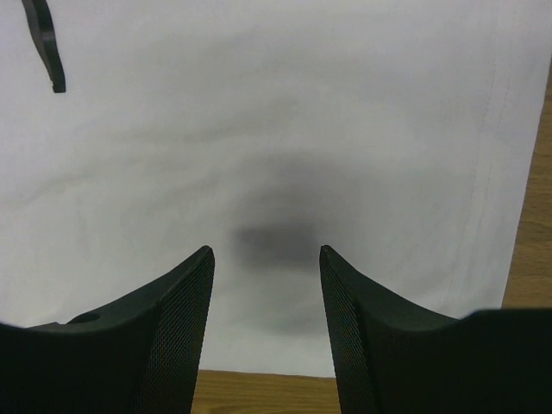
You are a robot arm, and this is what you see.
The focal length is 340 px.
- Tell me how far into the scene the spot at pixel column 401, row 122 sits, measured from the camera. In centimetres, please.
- 14.0 cm
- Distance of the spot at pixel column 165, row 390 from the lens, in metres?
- 0.087 m
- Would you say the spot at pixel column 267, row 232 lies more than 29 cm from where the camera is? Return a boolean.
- false
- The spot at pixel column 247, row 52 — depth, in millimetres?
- 138 mm
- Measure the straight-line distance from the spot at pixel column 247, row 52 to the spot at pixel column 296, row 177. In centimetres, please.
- 5.6 cm
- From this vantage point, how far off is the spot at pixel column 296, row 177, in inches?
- 6.0 in
